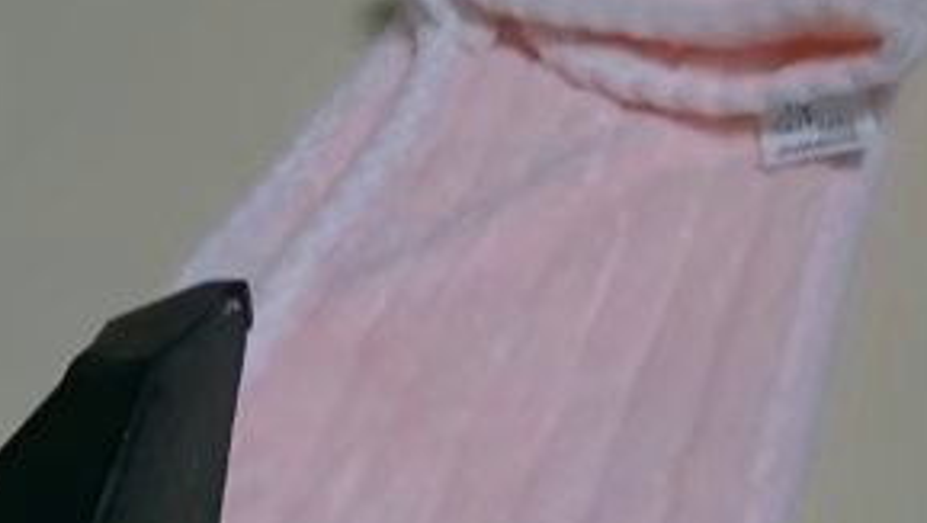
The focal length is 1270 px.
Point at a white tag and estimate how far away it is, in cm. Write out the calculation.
Position in the image: (832, 123)
Opposite edges: (760, 138), (875, 120)
Size in the image = sqrt((875 - 760)^2 + (138 - 120)^2) = 116 px
Real size: about 2.9 cm
Depth = focal length * real size / size in the image = 1270 * 2.9 / 116 = 31.8 cm
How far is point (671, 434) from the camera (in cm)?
22.9
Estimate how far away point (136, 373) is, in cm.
9.4
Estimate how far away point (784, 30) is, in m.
0.295
